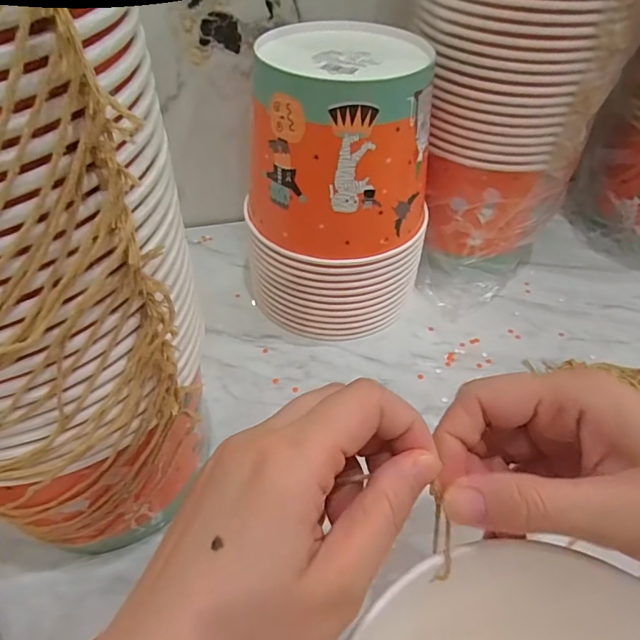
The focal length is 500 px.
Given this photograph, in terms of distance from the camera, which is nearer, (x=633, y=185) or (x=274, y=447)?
(x=274, y=447)

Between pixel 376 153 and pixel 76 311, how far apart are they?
245 millimetres

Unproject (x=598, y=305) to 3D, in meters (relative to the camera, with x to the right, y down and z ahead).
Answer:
(0.277, -0.015, 0.494)

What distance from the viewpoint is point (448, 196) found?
1.502ft

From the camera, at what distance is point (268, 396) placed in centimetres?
41.8

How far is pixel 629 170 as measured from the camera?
513 mm

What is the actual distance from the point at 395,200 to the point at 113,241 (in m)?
0.255

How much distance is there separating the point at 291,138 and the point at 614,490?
28.3 cm

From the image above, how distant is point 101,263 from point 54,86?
57 millimetres

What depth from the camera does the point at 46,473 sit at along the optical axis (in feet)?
0.709

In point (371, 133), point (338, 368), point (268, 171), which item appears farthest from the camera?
point (338, 368)

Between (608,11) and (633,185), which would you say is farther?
(633,185)

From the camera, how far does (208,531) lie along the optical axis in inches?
6.01

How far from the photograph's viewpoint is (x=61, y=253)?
15.9 cm

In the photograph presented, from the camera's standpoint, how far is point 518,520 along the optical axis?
17.7 centimetres

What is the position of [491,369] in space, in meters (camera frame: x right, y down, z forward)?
(0.152, 0.044, 0.440)

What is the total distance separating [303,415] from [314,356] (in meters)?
0.273

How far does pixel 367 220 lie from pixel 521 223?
174 millimetres

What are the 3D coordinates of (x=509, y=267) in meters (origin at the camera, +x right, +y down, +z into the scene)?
(0.193, -0.053, 0.504)

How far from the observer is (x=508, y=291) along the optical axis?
508mm

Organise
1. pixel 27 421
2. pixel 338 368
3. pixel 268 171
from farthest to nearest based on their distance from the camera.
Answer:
1. pixel 338 368
2. pixel 268 171
3. pixel 27 421

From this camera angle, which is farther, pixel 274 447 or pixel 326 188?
pixel 326 188

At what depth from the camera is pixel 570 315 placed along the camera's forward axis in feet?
1.595
